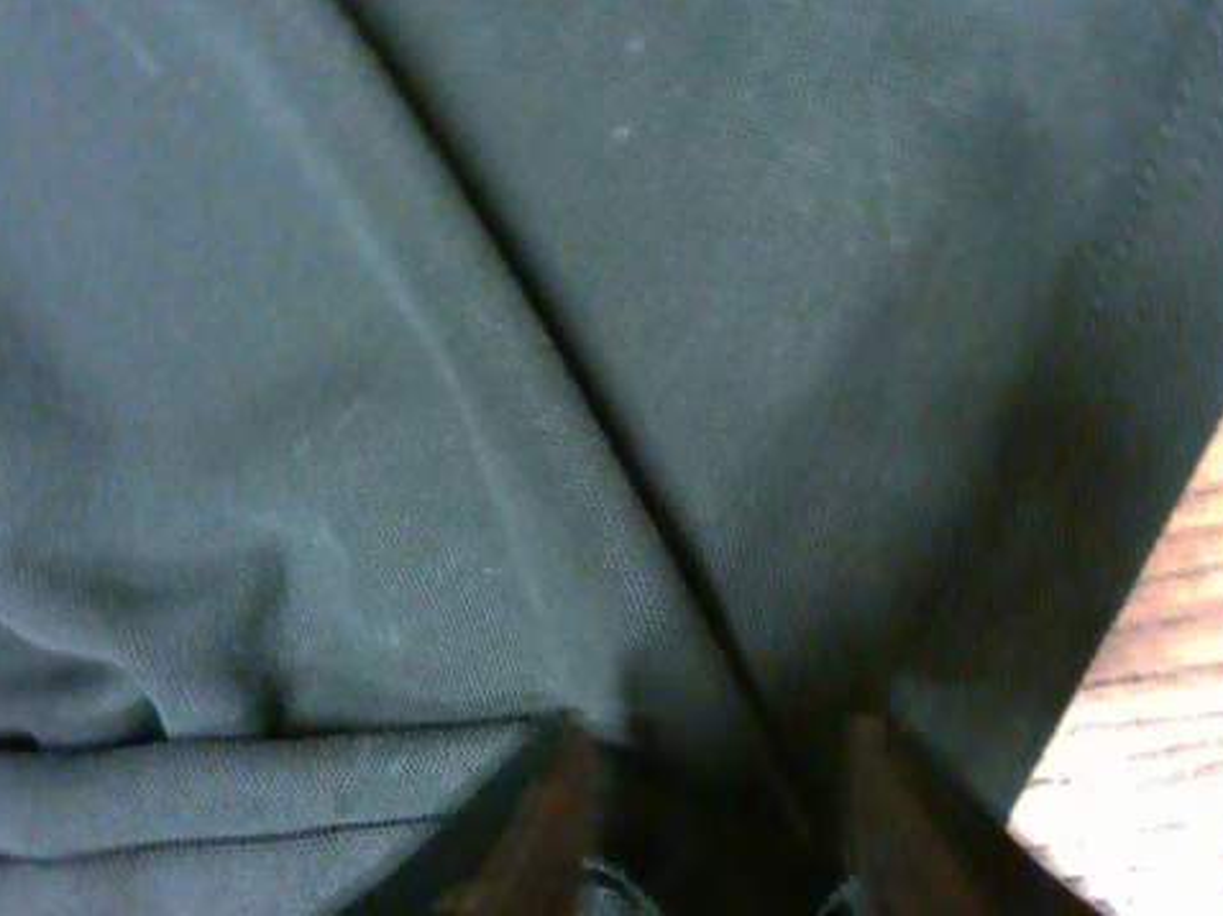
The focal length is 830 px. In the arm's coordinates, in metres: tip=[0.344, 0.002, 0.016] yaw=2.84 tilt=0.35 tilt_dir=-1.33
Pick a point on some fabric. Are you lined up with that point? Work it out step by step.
Fabric: pixel (610, 356)
Where the gripper would land: (739, 700)
Error right in the picture ≈ -0.019 m
Error up in the picture ≈ 0.045 m
Picture right, in the arm's axes = (cos(yaw), sin(yaw)) = (cos(2.84), sin(2.84)) = (-0.955, 0.297)
Picture up, in the arm's axes = (-sin(yaw), cos(yaw)) = (-0.297, -0.955)
Move = error right × picture right + error up × picture up = -0.019 × (-0.955, 0.297) + 0.045 × (-0.297, -0.955) = (0.005, -0.049) m
Goal = tip + move = (0.344, 0.002) + (0.005, -0.049) = (0.349, -0.047) m
Distance to move = √(0.005² + (-0.049)²) = 0.049 m
Lined up (within 0.02 m)? 0.049 ≥ 0.02, so no
